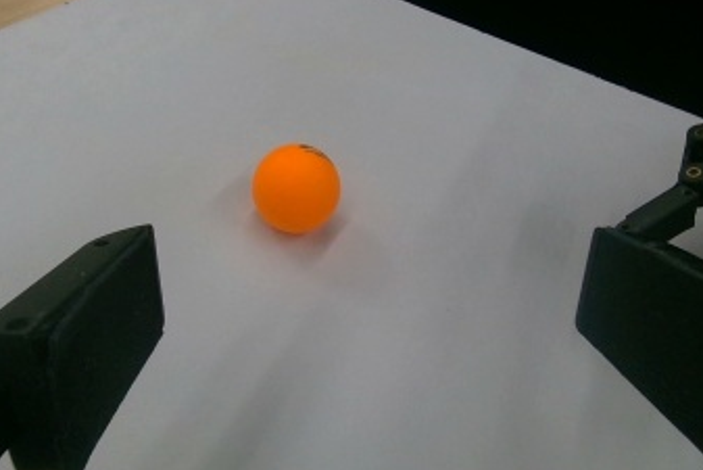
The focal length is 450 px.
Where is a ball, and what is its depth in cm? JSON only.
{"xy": [297, 186], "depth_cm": 19.2}
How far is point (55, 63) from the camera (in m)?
0.265
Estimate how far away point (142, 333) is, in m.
0.087
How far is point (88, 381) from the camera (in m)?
0.070
